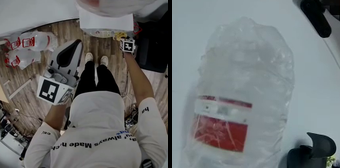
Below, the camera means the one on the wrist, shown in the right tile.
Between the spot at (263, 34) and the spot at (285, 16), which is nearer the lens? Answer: spot at (263, 34)
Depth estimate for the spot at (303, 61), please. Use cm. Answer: 83.5
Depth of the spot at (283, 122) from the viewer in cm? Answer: 24.5
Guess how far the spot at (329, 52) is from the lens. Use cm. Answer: 128.9
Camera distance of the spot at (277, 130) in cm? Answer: 22.6
